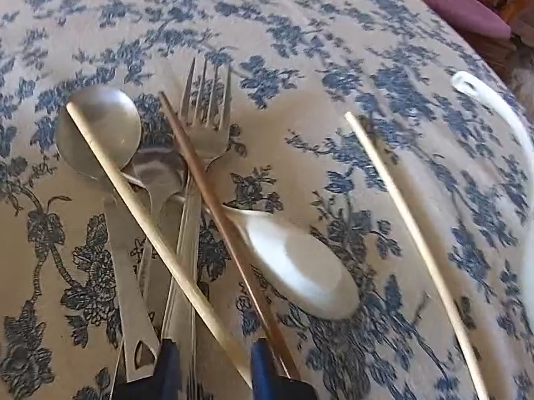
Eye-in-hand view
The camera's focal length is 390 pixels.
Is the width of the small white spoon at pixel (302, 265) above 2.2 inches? No.
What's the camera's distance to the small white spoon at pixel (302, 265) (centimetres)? 15.2 centimetres.
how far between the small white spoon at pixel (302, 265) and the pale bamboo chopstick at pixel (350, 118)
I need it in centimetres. 12.1 centimetres.
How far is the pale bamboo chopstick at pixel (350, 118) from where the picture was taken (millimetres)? 217 millimetres.
